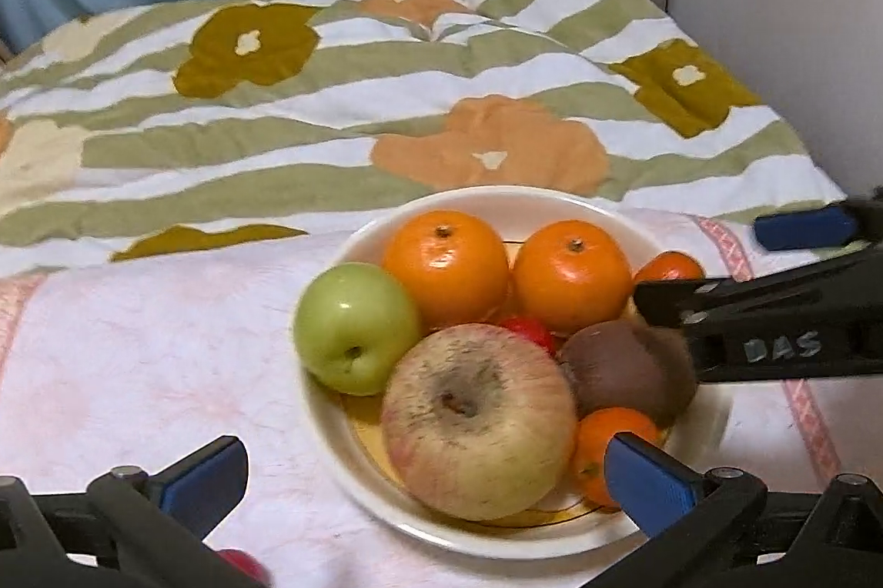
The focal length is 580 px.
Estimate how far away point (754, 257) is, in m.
0.313
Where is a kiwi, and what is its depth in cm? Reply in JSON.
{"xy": [628, 373], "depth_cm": 22.7}
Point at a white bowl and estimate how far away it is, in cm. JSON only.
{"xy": [629, 228], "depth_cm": 29.0}
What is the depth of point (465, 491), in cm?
18.7
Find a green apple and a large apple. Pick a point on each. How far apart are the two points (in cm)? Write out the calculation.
Green apple: pixel (355, 327), depth ≈ 22.2 cm
Large apple: pixel (478, 419), depth ≈ 19.0 cm
Gap in the image plane ≈ 5.4 cm
Depth gap = 22.2 − 19.0 = 3.2 cm
Distance = √(gap in the image plane² + depth gap²) = √(5.4² + 3.2²) = 6.3 cm
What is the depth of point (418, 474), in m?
0.192
